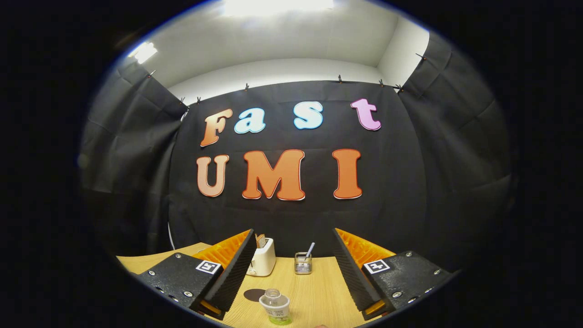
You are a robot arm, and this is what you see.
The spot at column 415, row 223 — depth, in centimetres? 59.1 cm
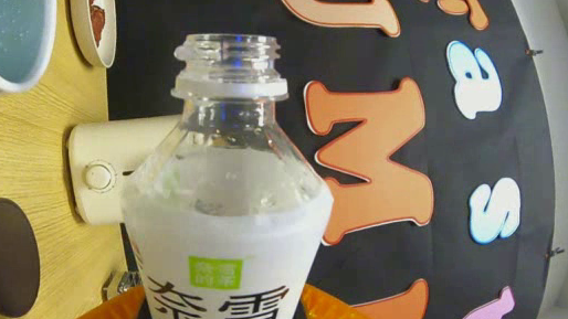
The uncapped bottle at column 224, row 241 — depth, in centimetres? 8.0 cm
